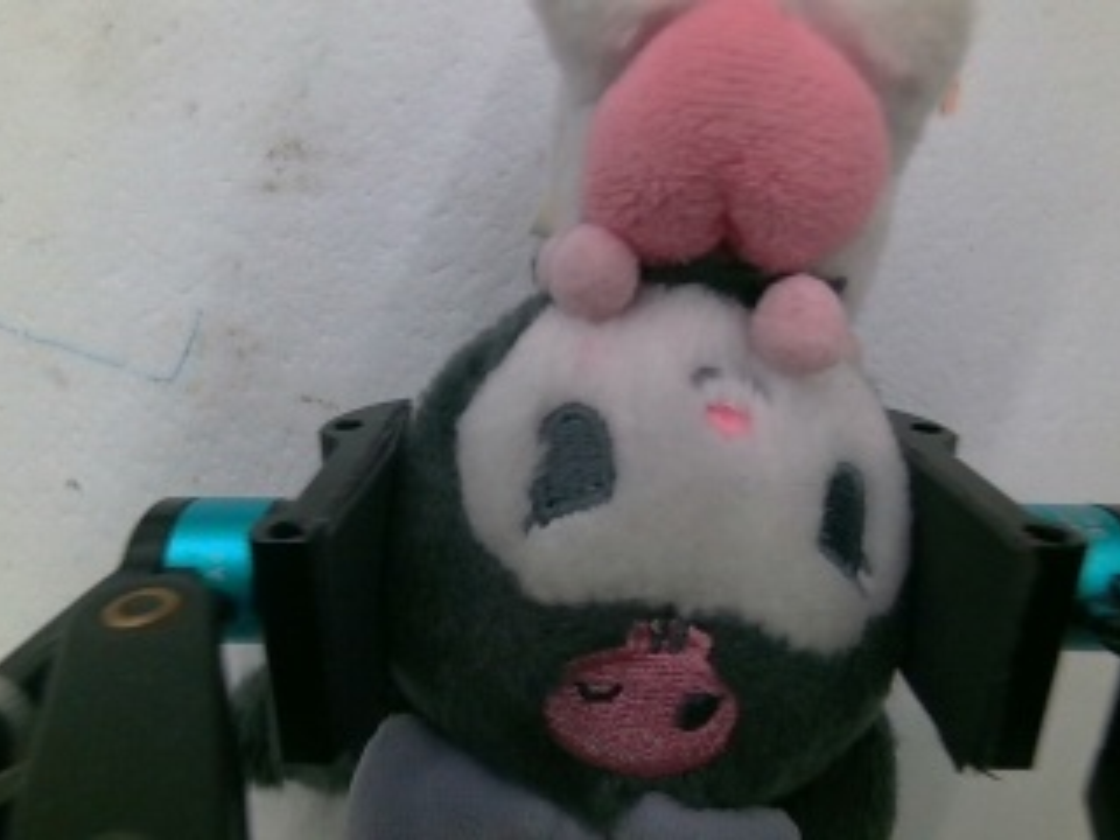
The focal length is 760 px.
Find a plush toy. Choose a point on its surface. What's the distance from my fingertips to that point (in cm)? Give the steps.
Where the fingertips would meet: pixel (622, 463), depth ≈ 11.2 cm
Plush toy: pixel (649, 568), depth ≈ 7.0 cm
Ahead = object depth − fingertip depth = 7.0 − 11.2 = -4.2 cm
Right of the fingertips ≈ -0.2 cm
Down from the fingertips ≈ 0.7 cm
Total distance = √(ahead² + right² + down²) = √((-4.2)² + (-0.2)² + 0.7²) = 4.3 cm
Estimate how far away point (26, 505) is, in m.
0.12
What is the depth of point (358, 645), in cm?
7.5
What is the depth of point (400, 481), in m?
0.08
